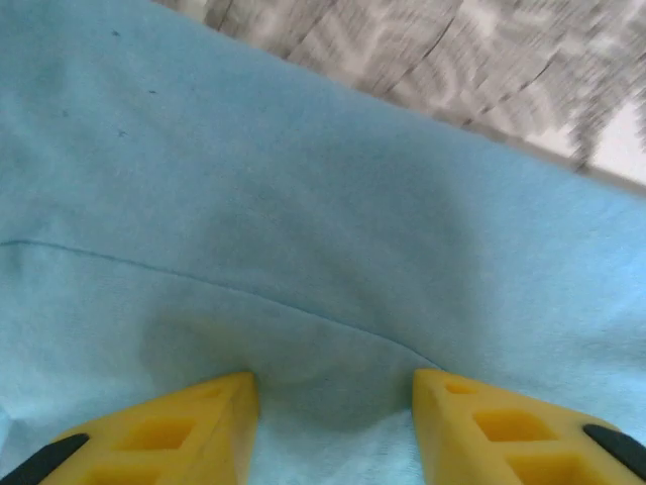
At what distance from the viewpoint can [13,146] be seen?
0.279ft

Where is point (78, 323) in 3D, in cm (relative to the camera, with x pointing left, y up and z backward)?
(5.7, -1.9, -9.0)

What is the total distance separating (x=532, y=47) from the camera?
3.55 inches

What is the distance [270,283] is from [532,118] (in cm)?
7.3

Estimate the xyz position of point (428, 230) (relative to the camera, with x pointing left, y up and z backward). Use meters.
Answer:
(-0.024, 0.003, -0.092)

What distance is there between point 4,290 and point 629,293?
15.1 centimetres

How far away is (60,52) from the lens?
3.28 inches

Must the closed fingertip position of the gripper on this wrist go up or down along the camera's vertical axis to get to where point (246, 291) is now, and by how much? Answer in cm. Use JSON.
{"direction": "up", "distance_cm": 2.3}

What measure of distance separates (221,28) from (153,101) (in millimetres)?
22

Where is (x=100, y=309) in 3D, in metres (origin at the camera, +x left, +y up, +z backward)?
(0.052, -0.015, -0.090)

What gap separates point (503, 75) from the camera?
9.1 cm

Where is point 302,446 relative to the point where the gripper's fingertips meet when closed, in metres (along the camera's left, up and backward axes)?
(0.008, -0.016, -0.004)

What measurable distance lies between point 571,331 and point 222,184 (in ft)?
0.306

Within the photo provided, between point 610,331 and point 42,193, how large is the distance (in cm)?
14.1

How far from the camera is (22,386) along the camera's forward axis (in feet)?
0.299

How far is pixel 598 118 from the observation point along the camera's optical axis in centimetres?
9.4

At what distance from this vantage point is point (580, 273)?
3.85 inches

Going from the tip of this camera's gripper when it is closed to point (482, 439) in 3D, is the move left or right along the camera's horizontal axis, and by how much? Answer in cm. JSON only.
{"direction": "right", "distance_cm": 2.2}

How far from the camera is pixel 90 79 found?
3.31 inches

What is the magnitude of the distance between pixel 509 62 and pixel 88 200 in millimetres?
101

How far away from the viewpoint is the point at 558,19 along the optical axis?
0.090 metres

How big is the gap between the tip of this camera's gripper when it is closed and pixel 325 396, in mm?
4
